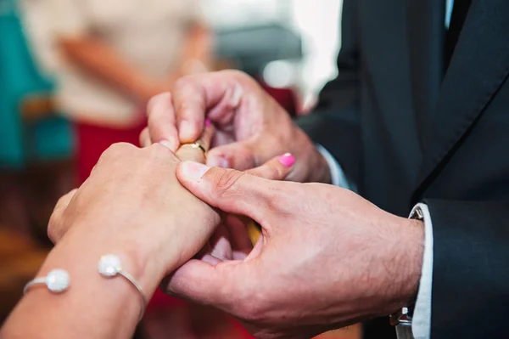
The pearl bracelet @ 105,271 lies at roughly 44.5 centimeters from the camera.
